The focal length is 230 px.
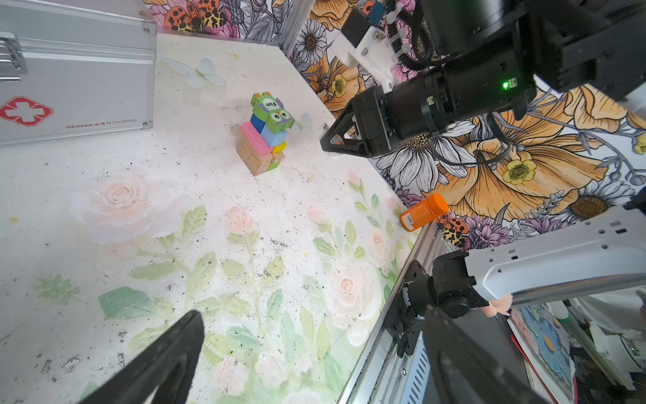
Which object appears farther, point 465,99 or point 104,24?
point 104,24

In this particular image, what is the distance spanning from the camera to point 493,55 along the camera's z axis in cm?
18.2

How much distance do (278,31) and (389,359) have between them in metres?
0.886

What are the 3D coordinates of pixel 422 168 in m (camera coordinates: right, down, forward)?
(0.322, -0.073, 0.684)

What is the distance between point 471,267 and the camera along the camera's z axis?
1.202 feet

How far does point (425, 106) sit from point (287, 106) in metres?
0.443

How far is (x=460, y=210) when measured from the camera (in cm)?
66.1

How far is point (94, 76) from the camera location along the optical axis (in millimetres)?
258

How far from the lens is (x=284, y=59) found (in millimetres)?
721

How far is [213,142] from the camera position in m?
0.418

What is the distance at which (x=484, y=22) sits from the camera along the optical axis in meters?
0.164

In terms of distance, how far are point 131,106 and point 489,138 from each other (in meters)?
0.733

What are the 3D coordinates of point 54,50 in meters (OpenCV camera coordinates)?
(-0.255, -0.131, 0.221)

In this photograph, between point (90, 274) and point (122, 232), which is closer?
point (90, 274)

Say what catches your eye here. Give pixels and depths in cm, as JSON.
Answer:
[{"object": "tower", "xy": [265, 136], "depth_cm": 39.9}, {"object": "orange bottle", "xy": [423, 211], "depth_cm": 56.7}]

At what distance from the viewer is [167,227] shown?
30.7cm

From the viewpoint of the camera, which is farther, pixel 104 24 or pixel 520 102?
pixel 104 24

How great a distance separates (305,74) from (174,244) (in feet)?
2.305
